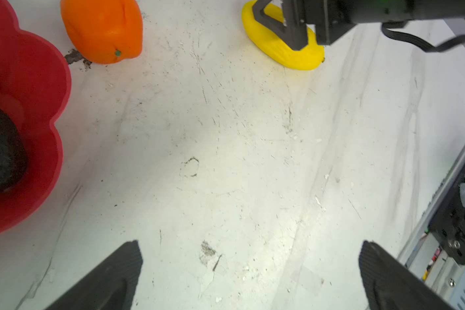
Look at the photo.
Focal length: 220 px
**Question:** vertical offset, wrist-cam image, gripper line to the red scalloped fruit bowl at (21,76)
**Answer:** up: 34 mm

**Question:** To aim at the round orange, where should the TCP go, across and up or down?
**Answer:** left: 137 mm, up: 86 mm

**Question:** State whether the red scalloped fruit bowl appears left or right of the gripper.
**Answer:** left

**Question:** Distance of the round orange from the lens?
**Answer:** 203 mm

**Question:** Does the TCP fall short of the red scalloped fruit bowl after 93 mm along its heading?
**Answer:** yep

